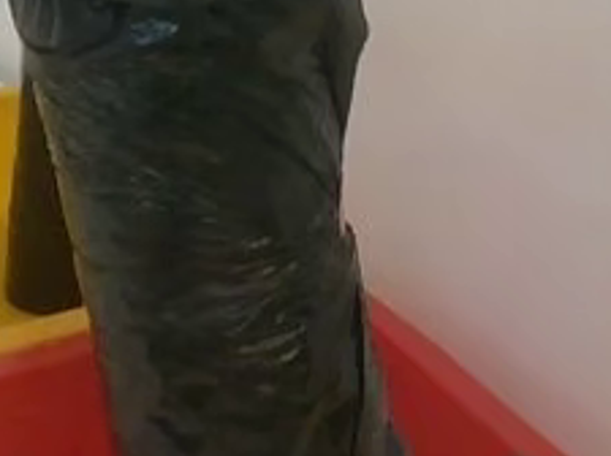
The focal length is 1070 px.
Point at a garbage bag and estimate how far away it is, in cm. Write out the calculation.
Location: (194, 120)
Edge pixels: (48, 144), (355, 73)
Size in pixels = √((355 - 48)² + (144 - 73)²) = 315 px
True size ≈ 4.4 cm
Distance from the camera = focal length × true size / size in pixels = 1070 × 4.4 / 315 = 14.9 cm
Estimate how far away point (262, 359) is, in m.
0.159
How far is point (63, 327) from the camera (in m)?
0.370
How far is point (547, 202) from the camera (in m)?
0.382
